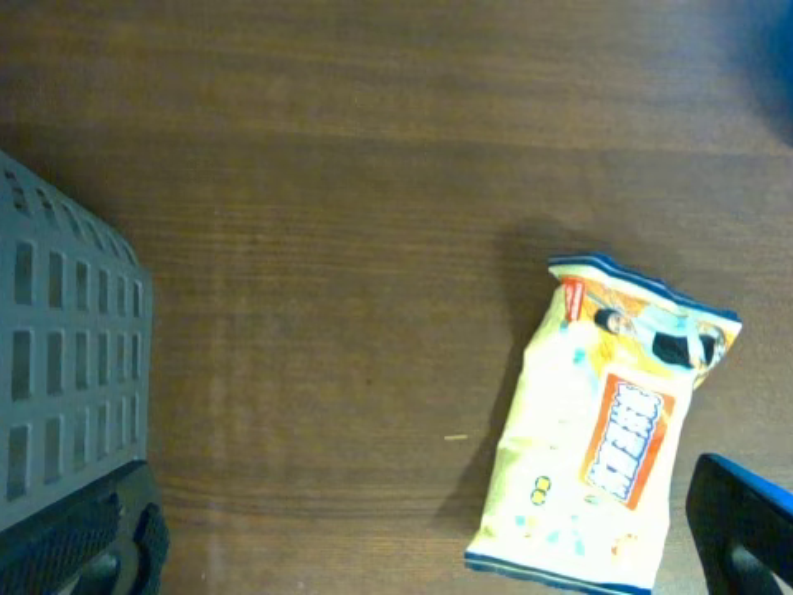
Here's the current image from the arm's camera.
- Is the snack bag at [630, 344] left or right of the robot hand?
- Right.
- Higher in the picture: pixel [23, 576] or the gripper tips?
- The gripper tips.
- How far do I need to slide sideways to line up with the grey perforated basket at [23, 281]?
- Left by 154 mm.
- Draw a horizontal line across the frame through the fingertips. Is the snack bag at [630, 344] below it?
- No.
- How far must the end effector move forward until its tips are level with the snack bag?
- Approximately 221 mm.
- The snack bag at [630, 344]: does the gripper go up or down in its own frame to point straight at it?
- Down.
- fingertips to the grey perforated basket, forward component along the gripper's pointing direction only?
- Approximately 113 mm.
